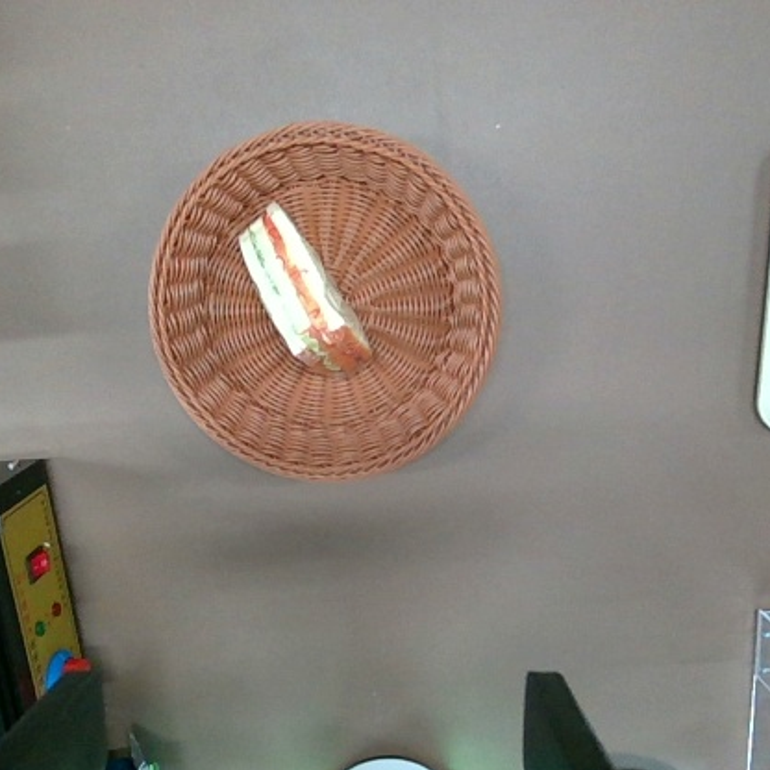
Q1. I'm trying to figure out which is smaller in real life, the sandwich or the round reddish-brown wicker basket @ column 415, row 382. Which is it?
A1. sandwich

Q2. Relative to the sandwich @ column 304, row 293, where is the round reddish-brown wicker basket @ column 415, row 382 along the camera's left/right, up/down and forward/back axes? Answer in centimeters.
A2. 9.0 right, 5.7 down, 10.7 forward

